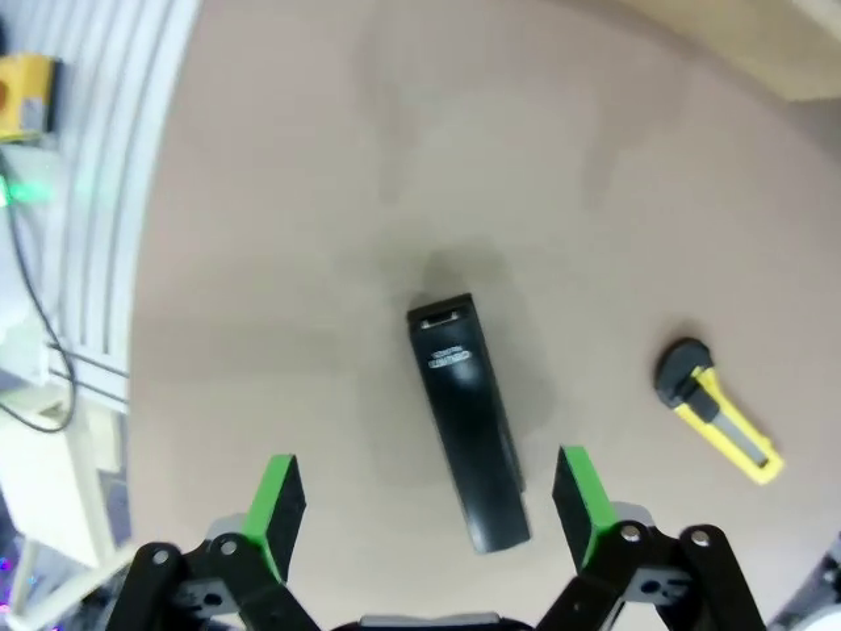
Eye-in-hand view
What distance is the knife at x=720, y=410 from the camera at in inches? Roughly is fine. Number only.
9

Estimate how far from the lens the stapler at x=469, y=422 is. Answer in inches. Roughly is fine. Number only.
8

Measure how far the stapler at x=469, y=422 and the knife at x=720, y=410 are from each other. Answer in inches. Roughly is fine. Number only.
6

